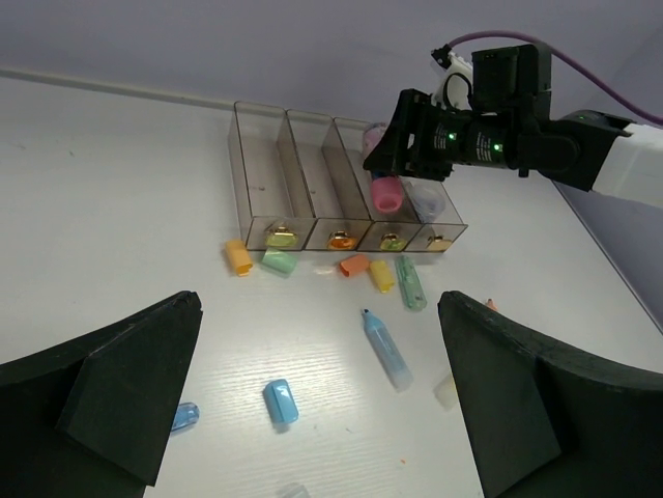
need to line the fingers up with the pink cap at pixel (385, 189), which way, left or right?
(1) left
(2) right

(2)

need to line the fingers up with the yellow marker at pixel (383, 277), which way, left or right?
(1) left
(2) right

(2)

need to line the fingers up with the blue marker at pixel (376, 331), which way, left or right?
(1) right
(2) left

(1)

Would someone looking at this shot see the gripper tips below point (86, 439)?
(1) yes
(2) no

(2)

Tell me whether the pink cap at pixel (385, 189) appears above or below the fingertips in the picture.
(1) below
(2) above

(2)

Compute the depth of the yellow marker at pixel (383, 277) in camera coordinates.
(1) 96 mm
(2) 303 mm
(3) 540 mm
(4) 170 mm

(3)

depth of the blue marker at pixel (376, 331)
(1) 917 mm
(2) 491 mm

(2)

